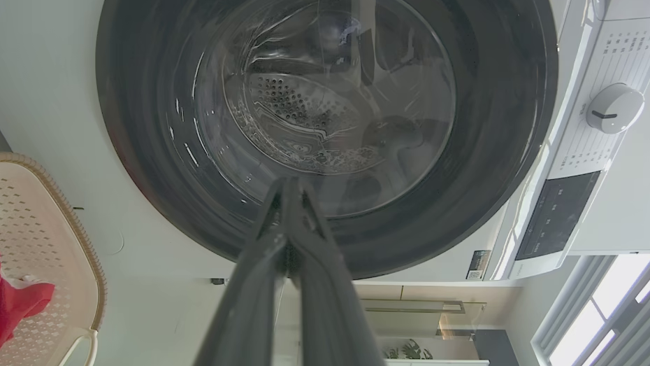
Estimate, in the real 3D scene, the distance from point [648, 194] to point [332, 206]. Measure in millimetres.
approximately 468 mm
Estimate, in the real 3D scene, the distance from point [609, 71] to point [185, 134]. Measure in millimetres.
approximately 482 mm
Estimate, in the real 3D scene, the distance from point [29, 236] to point [137, 160]. Measure in millimetres.
approximately 180 mm
